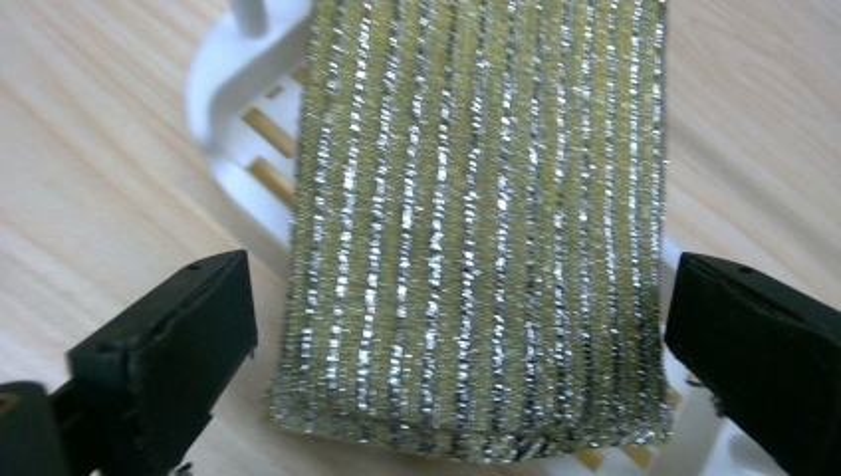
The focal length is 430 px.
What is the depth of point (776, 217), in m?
0.153
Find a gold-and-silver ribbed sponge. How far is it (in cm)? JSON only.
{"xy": [471, 352], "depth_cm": 9.0}
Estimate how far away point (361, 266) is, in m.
0.092
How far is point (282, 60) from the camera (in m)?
0.111
